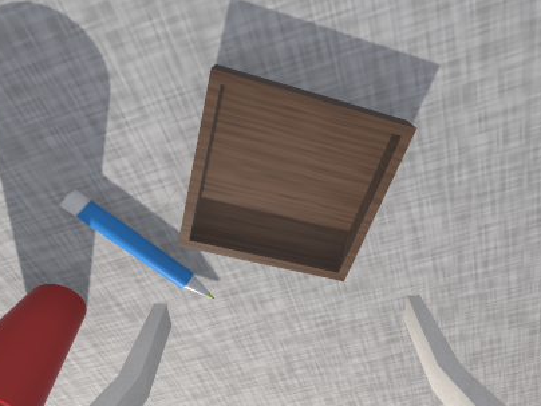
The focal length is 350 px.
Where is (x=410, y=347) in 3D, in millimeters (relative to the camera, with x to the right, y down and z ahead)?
(138, 142, 346)

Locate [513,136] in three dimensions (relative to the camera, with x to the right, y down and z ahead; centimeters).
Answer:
(17.1, -4.7, 24.0)

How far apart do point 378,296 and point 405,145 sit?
0.151 m

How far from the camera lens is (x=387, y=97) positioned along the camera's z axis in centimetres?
22.8

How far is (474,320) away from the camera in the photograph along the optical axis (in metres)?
0.328

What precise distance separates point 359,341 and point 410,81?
24.4 cm

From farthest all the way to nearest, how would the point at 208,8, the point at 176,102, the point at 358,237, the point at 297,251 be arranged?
the point at 297,251 > the point at 358,237 > the point at 176,102 > the point at 208,8

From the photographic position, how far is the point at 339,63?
0.218m

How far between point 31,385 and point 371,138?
282 mm

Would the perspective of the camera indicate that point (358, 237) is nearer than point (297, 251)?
Yes

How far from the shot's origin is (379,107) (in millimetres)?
232

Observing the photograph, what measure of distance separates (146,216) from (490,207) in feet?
0.877

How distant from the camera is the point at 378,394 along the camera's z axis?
15.07 inches

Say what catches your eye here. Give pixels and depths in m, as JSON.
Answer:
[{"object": "marker", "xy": [131, 241], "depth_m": 0.270}, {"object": "cup", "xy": [10, 371], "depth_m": 0.236}, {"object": "tray", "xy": [288, 174], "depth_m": 0.253}]

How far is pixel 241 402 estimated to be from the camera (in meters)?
0.390

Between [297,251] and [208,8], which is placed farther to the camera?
[297,251]

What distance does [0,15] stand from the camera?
20.9 cm

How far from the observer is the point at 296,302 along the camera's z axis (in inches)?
12.52
